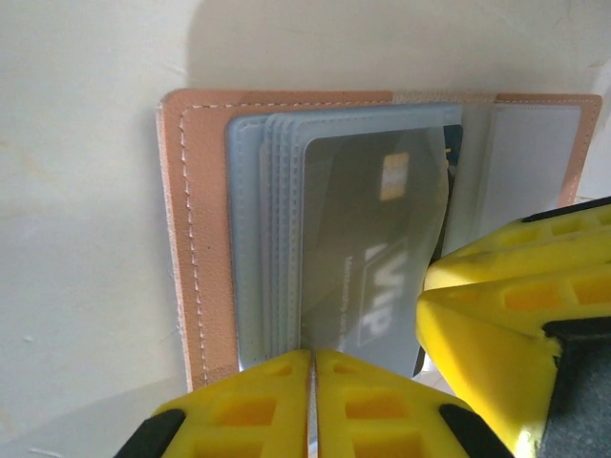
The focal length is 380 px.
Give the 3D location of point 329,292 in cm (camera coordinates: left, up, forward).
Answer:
(-0.6, -1.5, 9.0)

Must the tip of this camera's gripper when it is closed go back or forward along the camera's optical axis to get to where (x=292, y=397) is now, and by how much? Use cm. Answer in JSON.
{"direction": "back", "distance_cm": 2.6}

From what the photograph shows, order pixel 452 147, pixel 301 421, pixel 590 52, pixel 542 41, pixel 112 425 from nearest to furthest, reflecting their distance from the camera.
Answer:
pixel 301 421 → pixel 112 425 → pixel 452 147 → pixel 542 41 → pixel 590 52

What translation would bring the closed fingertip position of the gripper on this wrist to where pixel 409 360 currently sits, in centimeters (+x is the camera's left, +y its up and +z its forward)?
(-3.3, -0.9, 3.0)

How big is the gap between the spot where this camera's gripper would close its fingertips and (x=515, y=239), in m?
0.073

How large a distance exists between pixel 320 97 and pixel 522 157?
0.094 metres

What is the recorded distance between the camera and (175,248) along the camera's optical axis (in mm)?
74

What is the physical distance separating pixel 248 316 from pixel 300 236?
22mm

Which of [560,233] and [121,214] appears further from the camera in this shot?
[560,233]

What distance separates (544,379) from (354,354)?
0.048 m

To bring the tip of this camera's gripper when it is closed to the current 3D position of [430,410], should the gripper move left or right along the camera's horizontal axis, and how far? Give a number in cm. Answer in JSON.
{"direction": "right", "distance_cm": 1.9}

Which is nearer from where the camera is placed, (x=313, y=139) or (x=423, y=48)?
(x=313, y=139)

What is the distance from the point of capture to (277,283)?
0.082 metres

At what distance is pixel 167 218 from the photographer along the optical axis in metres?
0.073

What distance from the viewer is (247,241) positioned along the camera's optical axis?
0.077 m

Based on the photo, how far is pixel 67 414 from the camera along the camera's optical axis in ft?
0.246

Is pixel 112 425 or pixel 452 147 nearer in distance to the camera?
pixel 112 425

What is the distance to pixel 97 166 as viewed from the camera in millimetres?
64

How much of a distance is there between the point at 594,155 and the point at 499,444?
19.7 cm

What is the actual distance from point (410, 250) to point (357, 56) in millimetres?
53

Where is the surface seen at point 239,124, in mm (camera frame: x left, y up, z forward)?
(12, 19, 69)

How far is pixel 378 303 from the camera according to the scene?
0.104 m

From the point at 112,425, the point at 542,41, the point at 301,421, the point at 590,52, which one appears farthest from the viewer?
the point at 590,52

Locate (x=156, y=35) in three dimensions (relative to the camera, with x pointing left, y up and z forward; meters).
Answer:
(0.026, 0.033, 0.063)

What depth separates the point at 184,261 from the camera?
0.075 meters

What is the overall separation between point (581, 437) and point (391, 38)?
94 millimetres

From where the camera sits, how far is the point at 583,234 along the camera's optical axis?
9.8cm
